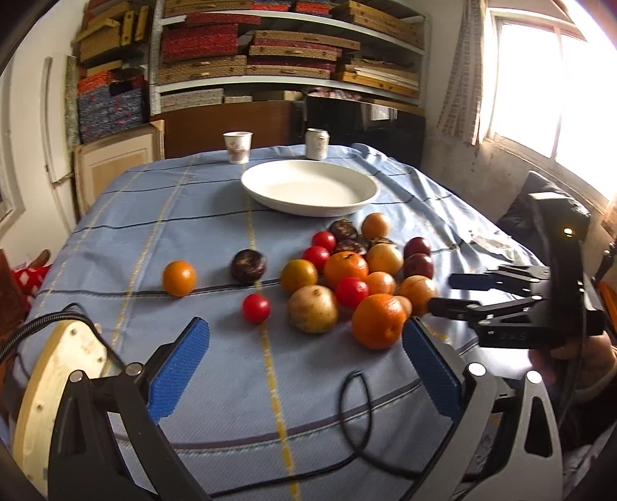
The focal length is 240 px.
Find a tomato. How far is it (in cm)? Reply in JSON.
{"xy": [255, 306], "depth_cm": 20.2}
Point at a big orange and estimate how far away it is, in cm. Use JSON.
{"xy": [378, 319], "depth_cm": 17.2}
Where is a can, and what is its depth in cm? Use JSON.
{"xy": [316, 138], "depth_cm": 61.8}
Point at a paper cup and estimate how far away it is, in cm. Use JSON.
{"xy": [236, 141], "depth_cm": 55.8}
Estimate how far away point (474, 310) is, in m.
0.150
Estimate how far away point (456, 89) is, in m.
1.099
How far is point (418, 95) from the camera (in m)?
1.389
